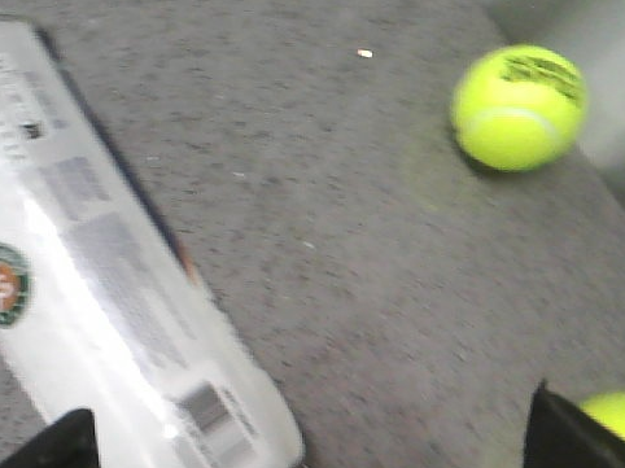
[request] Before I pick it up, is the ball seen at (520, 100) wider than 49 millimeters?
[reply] yes
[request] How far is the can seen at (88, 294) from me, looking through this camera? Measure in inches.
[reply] 8.4 inches
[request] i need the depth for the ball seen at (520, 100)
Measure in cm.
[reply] 32.6 centimeters
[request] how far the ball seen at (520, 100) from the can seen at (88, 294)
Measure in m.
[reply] 0.234 meters
